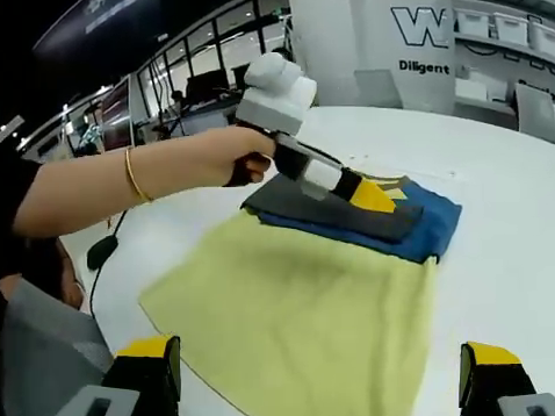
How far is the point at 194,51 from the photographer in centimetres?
408.0

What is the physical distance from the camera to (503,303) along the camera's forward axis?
0.17 m

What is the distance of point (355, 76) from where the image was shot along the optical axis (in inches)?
67.82

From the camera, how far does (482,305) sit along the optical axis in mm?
180

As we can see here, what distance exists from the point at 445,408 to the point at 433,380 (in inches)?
1.22

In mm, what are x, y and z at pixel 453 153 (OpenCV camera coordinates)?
(428, -148, 485)

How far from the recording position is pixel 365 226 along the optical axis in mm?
326

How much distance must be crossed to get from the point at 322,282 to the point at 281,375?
0.12 m

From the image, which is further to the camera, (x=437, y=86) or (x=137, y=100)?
(x=137, y=100)

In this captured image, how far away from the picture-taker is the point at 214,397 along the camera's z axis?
0.18 metres

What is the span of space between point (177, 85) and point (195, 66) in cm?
81.2

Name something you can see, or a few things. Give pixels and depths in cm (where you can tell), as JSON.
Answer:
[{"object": "braceleted forearm", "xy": [138, 179], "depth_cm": 19.7}, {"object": "dark cable", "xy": [103, 251]}]

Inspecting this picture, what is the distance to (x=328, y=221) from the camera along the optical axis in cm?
35.5

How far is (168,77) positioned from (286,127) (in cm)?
611.1

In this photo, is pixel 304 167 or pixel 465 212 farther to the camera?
pixel 465 212

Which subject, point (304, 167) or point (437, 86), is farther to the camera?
point (437, 86)

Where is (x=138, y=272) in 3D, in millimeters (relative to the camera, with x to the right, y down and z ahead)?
(-249, 105, 372)

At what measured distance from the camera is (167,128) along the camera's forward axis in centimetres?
277.3
